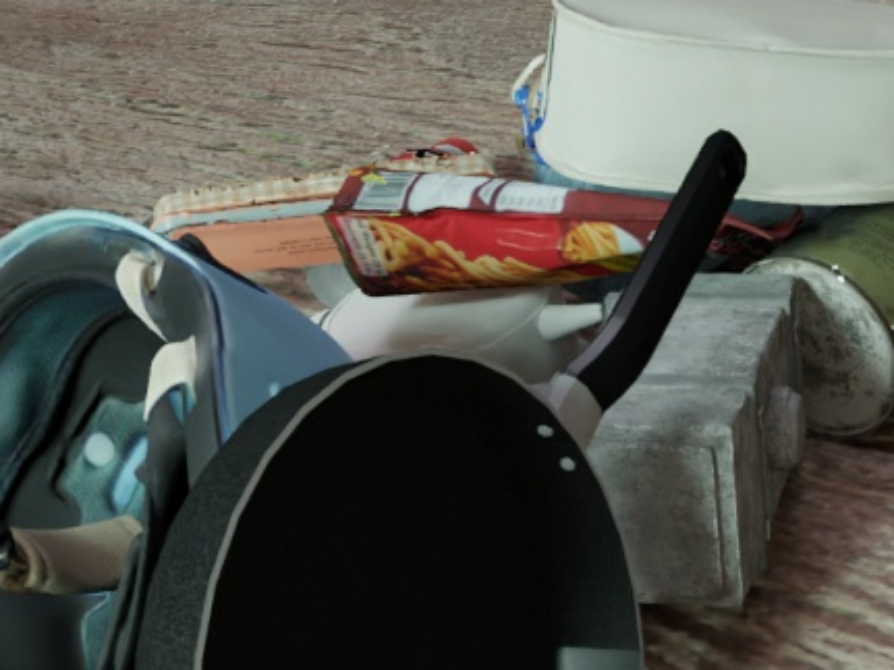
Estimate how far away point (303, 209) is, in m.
0.959
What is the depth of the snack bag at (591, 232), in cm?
88.0
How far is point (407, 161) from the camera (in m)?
1.139
